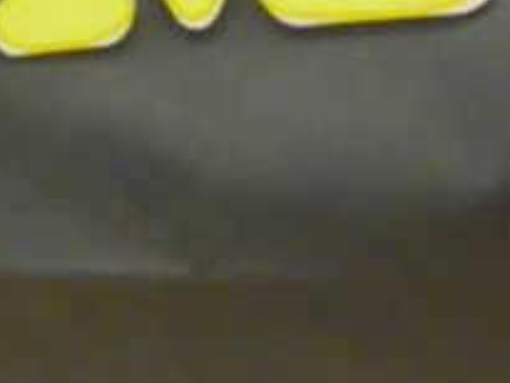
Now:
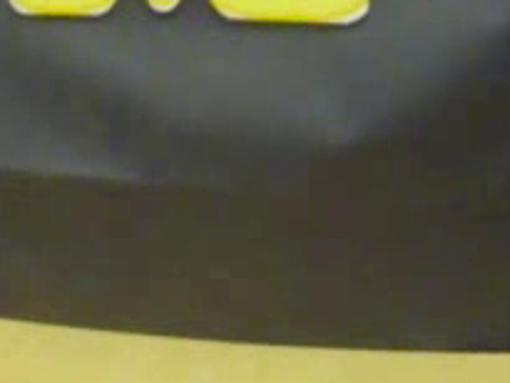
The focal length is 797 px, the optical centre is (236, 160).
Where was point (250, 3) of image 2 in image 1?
[319, 0]
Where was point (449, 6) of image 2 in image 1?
out of view
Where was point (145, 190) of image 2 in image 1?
[210, 283]
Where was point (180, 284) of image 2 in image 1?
out of view
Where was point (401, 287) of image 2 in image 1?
out of view
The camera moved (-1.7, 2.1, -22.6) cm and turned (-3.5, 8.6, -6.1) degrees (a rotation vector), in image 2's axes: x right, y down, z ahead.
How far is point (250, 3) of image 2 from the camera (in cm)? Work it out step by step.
Match in image 1: (319, 0)
Lens distortion: too large to triangulate
Depth ~ 70.1 cm
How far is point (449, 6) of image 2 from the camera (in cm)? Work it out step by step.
Match in image 1: out of view, so can't triangulate
Depth ~ 67.7 cm
